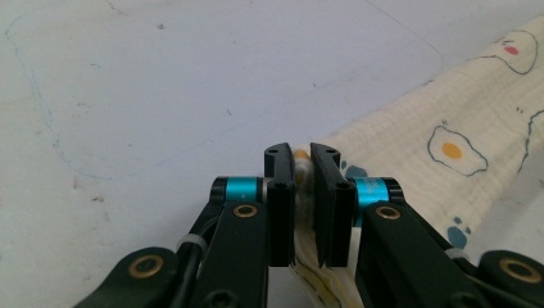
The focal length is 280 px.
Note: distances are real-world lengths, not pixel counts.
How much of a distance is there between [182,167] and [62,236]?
2.41 inches

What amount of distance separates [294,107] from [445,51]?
16.1 centimetres

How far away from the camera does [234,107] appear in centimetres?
17.9

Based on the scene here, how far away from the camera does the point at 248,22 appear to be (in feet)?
0.763

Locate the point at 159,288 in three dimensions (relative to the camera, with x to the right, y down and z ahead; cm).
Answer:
(-2.0, 2.4, 5.0)

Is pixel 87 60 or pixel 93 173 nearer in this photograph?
pixel 93 173

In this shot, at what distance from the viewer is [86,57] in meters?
0.188

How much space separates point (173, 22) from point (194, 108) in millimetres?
94

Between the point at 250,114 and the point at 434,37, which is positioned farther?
the point at 434,37

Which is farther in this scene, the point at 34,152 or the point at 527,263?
the point at 34,152

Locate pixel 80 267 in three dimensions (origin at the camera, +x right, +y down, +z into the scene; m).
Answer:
(-0.082, 0.049, 0.119)

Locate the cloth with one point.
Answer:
[435,121]

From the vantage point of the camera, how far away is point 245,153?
0.526 feet

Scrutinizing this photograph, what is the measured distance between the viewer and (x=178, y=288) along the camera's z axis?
0.054m

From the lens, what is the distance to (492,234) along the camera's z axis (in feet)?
0.494

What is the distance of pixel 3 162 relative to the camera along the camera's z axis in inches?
5.53

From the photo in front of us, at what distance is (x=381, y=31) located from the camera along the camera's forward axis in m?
0.249

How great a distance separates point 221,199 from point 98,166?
0.100m
